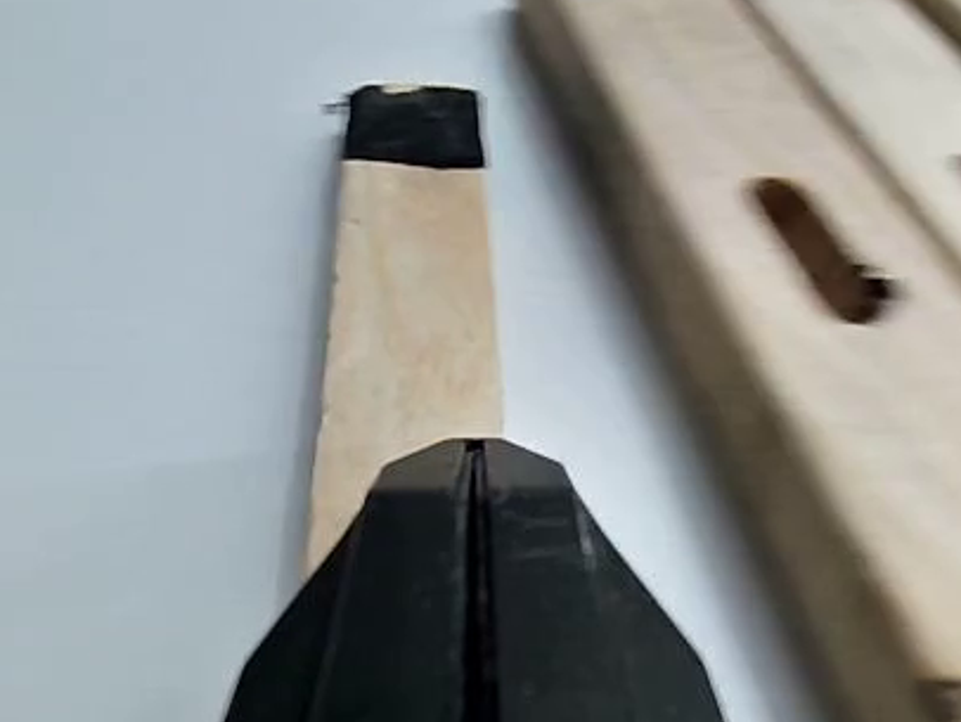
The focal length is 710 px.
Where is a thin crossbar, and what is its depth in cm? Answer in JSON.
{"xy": [401, 301], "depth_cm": 11.0}
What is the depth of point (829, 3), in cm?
14.2
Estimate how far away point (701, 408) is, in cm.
11.3
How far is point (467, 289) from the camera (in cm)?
11.1
